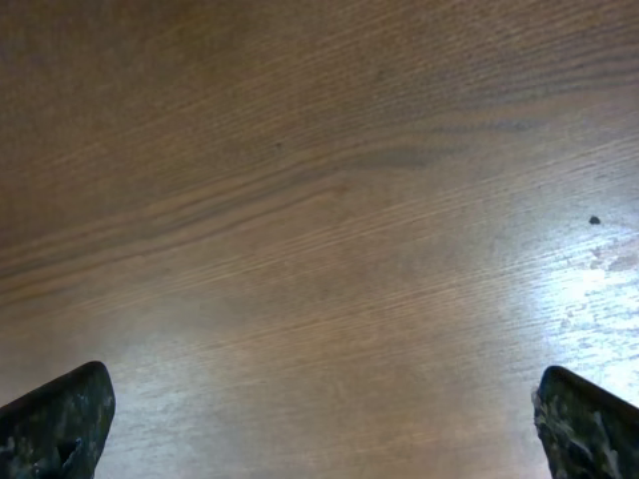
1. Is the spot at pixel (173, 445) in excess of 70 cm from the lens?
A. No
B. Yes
A.
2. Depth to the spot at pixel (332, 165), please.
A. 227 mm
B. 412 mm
A.
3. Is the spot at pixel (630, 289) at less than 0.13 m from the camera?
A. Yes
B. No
B.
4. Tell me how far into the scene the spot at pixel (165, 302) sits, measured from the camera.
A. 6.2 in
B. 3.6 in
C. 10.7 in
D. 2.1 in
C.
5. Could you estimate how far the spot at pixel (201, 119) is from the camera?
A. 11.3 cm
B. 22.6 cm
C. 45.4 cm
B.
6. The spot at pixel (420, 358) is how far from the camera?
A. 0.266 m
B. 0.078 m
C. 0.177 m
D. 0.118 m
A.
